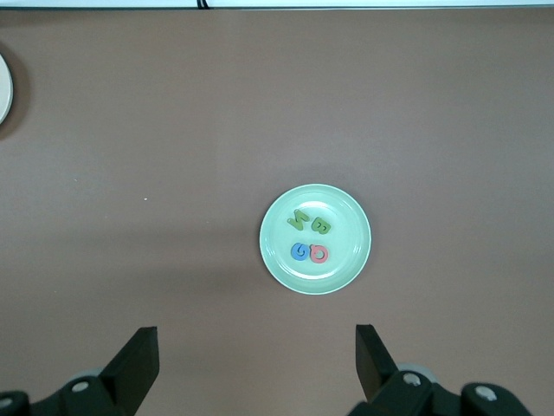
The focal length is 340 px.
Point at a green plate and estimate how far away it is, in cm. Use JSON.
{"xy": [316, 231], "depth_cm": 61.4}
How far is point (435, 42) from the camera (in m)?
0.600
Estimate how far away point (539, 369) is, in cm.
63.3
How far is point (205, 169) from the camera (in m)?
0.613
